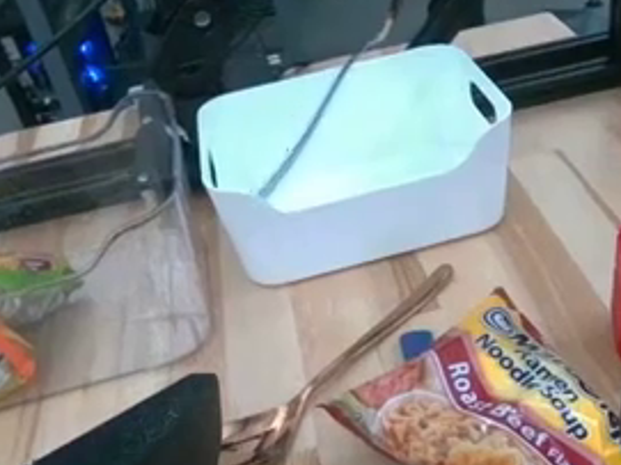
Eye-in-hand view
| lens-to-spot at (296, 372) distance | 426 millimeters. |
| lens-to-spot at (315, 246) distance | 476 millimeters. |
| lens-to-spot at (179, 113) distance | 585 millimeters. |
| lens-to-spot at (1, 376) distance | 439 millimeters. |
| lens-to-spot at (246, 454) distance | 382 millimeters. |
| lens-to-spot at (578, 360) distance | 388 millimeters. |
